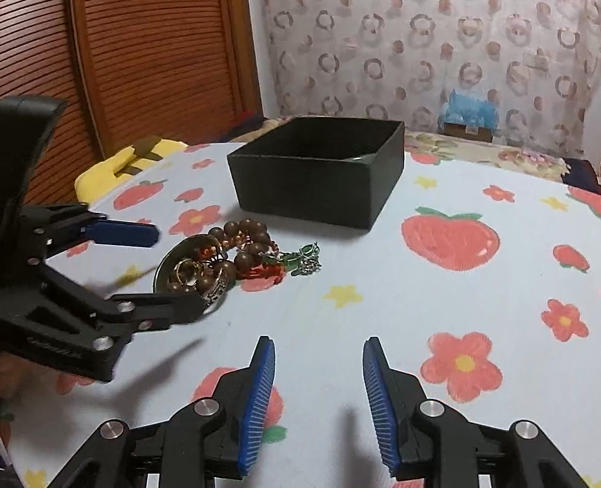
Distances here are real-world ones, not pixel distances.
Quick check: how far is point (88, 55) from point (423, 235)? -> 103.4 centimeters
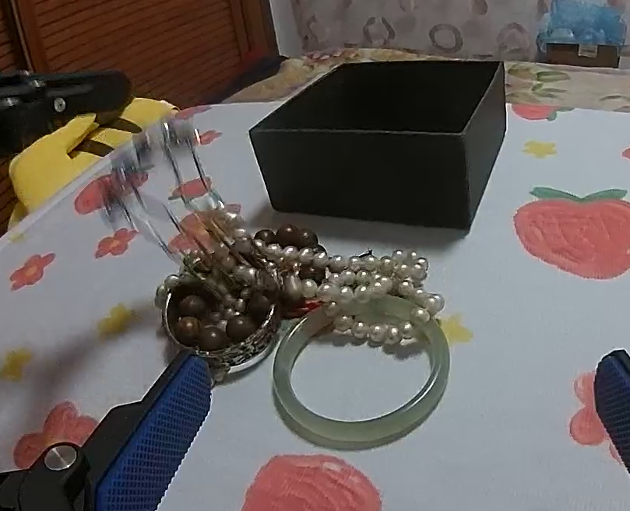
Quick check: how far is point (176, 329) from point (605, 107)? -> 111.3 centimeters
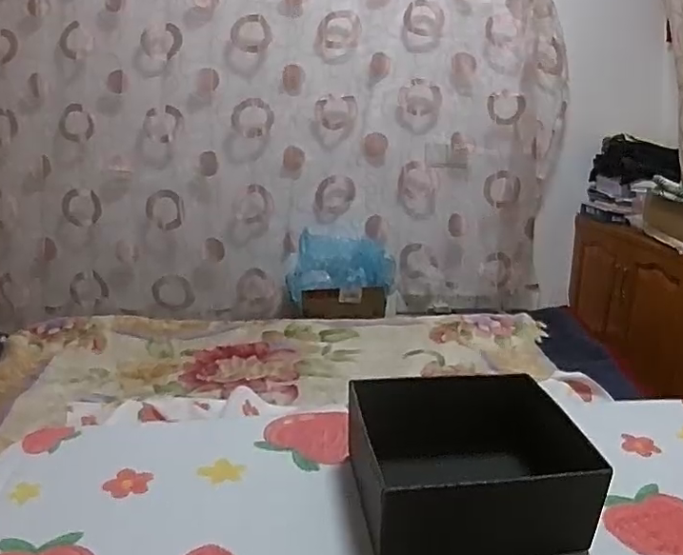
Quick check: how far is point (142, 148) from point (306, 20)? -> 75.1 centimeters
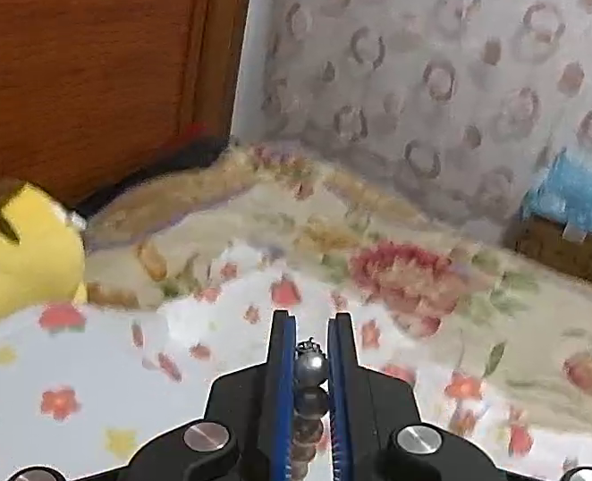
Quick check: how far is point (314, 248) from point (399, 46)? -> 112.4 centimeters
